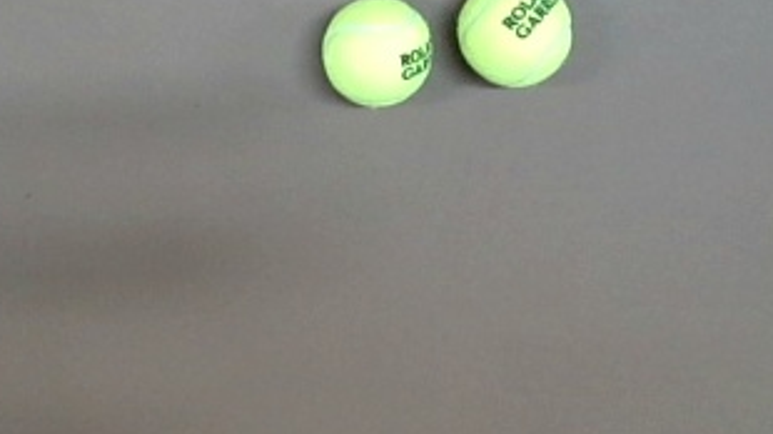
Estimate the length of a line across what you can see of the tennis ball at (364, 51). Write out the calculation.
Physical span ~ 6.4 cm
Opposite edges: (322, 51), (430, 51)
Apparent span = 430 - 322 = 108 px
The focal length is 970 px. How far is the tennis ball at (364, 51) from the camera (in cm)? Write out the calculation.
Distance from the camera = focal length * physical span / apparent span = 970 * 6.4 / 108 = 57.5 cm
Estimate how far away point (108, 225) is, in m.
0.655
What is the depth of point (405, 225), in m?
0.652
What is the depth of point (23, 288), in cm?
66.4
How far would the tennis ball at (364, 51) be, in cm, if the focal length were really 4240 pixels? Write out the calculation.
Distance from the camera = focal length * physical span / apparent span = 4240 * 6.4 / 108 = 251.3 cm
